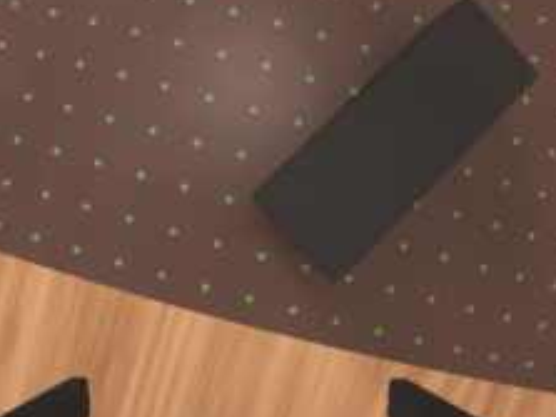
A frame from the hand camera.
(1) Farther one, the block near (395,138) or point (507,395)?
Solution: Point (507,395).
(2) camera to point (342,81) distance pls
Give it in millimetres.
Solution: 256 mm.
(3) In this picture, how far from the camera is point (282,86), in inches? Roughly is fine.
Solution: 10 in.
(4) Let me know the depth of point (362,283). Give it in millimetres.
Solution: 263 mm.
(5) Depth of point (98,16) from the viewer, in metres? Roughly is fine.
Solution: 0.25 m.
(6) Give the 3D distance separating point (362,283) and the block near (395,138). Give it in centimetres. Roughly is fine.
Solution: 8 cm.
